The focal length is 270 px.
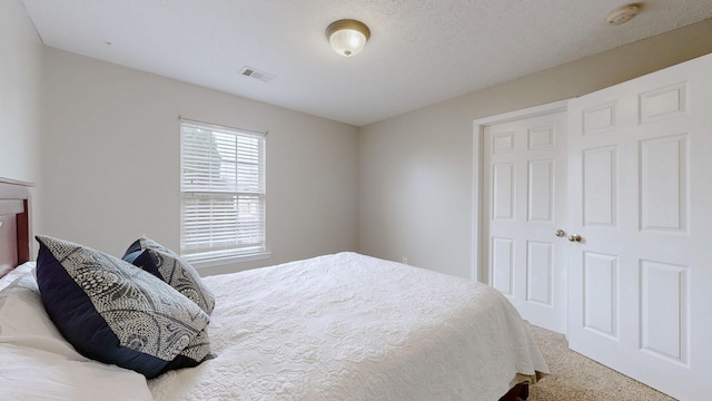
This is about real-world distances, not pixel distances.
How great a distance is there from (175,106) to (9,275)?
2154 millimetres

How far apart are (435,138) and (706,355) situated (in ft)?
8.87

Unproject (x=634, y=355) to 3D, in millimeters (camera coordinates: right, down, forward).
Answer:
(1892, 1053, 1865)

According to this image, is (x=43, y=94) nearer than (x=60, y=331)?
No

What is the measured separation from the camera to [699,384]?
1.59m

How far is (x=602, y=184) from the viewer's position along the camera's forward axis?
6.84 ft

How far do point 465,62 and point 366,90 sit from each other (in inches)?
41.2

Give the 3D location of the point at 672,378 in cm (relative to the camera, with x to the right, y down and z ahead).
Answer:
(195, 109, 169)

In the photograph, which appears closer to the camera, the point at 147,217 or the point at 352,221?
the point at 147,217

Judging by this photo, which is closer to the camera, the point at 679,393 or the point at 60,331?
the point at 60,331

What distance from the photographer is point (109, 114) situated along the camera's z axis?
2469mm

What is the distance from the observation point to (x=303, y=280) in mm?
1845

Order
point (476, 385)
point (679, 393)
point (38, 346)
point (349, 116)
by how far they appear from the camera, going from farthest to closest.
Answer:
point (349, 116) > point (679, 393) > point (476, 385) > point (38, 346)

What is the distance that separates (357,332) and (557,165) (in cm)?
253

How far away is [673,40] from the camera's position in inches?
77.7

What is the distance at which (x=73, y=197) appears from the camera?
91.9 inches

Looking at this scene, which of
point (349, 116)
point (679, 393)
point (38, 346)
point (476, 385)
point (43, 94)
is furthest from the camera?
point (349, 116)

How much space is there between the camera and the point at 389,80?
279cm

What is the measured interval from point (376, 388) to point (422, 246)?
285cm

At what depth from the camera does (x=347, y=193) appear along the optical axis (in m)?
4.34

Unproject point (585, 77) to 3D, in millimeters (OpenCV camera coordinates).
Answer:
(1963, -1050, 2348)

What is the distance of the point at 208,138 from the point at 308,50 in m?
1.58

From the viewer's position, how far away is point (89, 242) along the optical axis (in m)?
2.41
